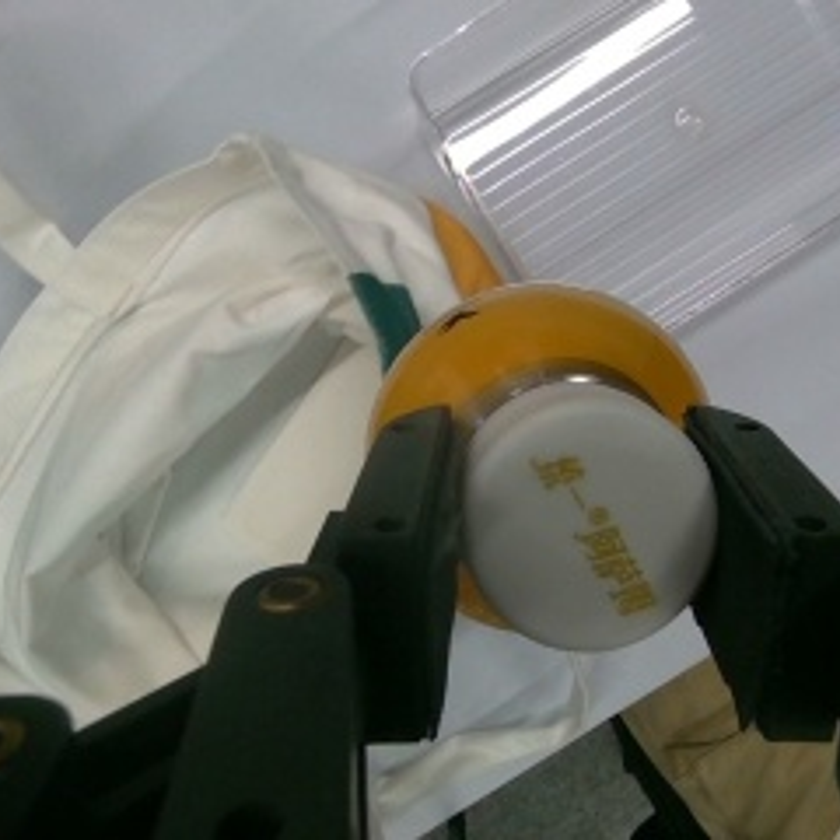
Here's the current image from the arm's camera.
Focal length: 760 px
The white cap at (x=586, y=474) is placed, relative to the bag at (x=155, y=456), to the right in this shot.
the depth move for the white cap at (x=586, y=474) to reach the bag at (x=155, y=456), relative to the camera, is farther
